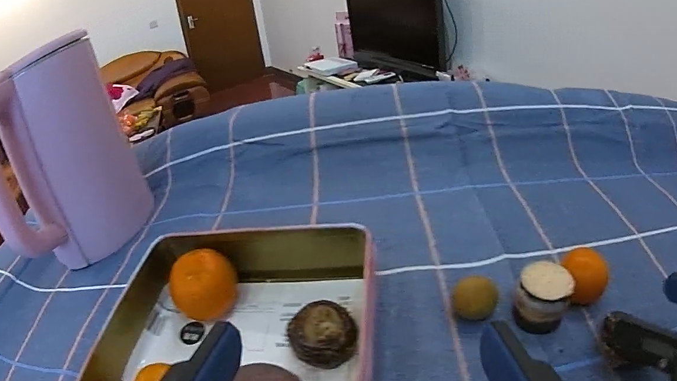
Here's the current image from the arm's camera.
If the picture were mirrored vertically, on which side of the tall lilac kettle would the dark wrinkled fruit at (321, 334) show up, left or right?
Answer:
right
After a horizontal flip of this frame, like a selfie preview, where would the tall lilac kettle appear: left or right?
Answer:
right
